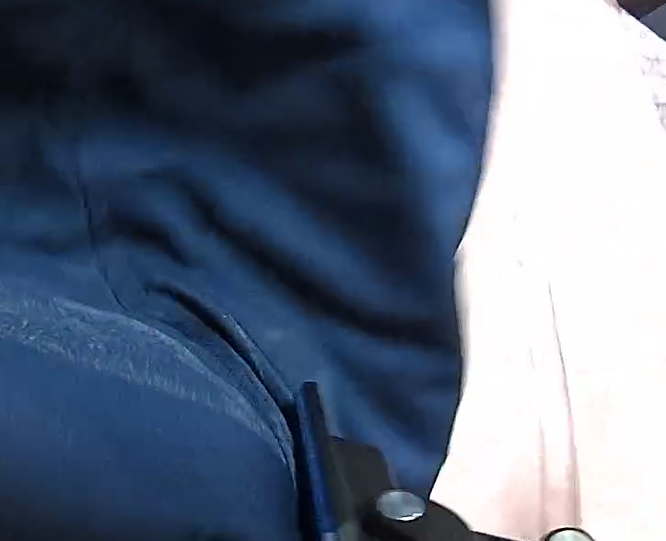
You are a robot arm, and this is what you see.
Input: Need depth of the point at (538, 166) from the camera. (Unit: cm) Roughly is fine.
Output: 48 cm
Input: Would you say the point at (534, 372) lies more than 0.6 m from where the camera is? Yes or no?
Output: no
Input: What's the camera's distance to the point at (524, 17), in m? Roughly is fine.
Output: 0.56 m
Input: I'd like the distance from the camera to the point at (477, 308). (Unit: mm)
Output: 387 mm
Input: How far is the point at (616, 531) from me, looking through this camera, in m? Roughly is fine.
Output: 0.42 m
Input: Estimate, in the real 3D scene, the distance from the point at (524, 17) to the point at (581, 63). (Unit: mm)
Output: 99 mm
